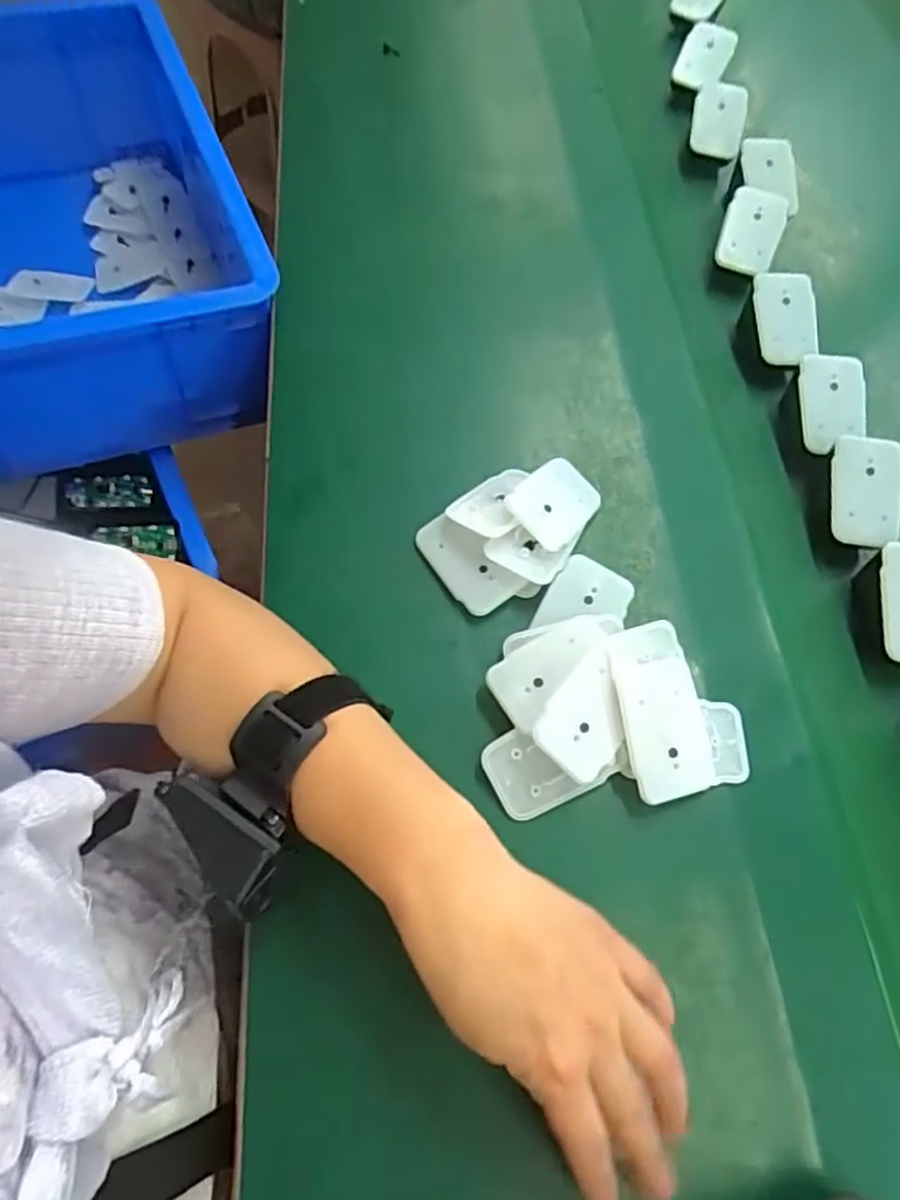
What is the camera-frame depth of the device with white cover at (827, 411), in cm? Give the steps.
Opposite edges: (823, 354), (823, 455)
True span across the line of sight ≈ 6.7 cm
Span in pixels = 455 - 354 = 101 px
Focal length ≈ 700 px
Distance = focal length * true span / span in pixels = 700 * 6.7 / 101 = 46.4 cm
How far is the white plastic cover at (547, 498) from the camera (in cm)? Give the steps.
Opposite edges: (527, 532), (584, 477)
True span across the line of sight ≈ 4.9 cm
Span in pixels = sqrt((584 - 527)^2 + (532 - 477)^2) = 79 px
Distance = focal length * true span / span in pixels = 700 * 4.9 / 79 = 43.4 cm
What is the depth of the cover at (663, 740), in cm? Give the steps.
Opposite edges: (651, 661), (679, 799)
True span across the line of sight ≈ 7.3 cm
Span in pixels = sqrt((679 - 651)^2 + (799 - 661)^2) = 141 px
Distance = focal length * true span / span in pixels = 700 * 7.3 / 141 = 36.2 cm
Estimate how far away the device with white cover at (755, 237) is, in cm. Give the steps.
Opposite edges: (764, 190), (738, 273)
True span across the line of sight ≈ 6.7 cm
Span in pixels = sqrt((764 - 738)^2 + (273 - 190)^2) = 87 px
Distance = focal length * true span / span in pixels = 700 * 6.7 / 87 = 53.9 cm
